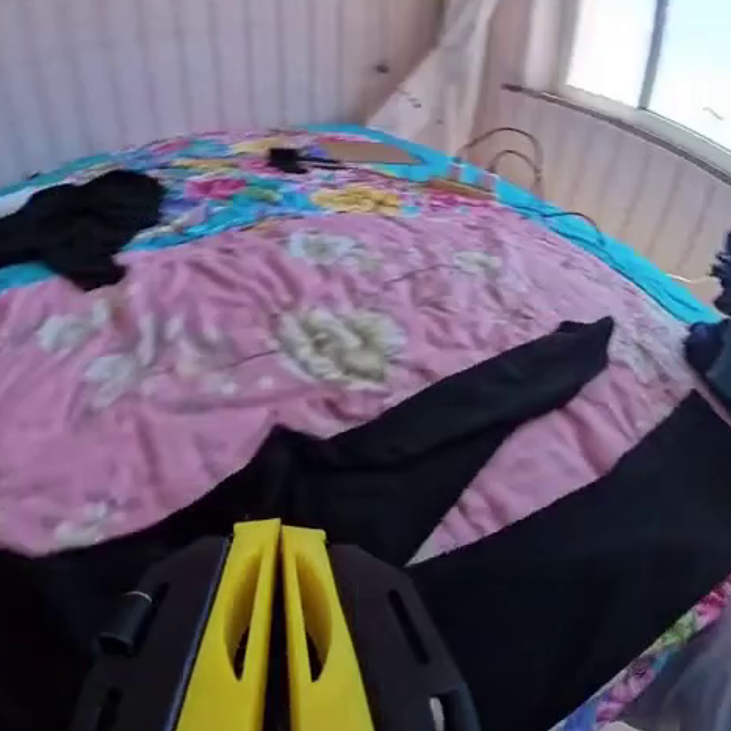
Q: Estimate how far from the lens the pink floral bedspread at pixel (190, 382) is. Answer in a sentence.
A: It's roughly 52.3cm from the lens.
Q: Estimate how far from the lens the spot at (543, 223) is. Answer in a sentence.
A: It's roughly 124.3cm from the lens.
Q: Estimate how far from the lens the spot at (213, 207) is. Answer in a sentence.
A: It's roughly 104.2cm from the lens.
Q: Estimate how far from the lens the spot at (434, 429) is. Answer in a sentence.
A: It's roughly 48.3cm from the lens.
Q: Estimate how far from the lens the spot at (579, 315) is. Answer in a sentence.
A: It's roughly 82.2cm from the lens.
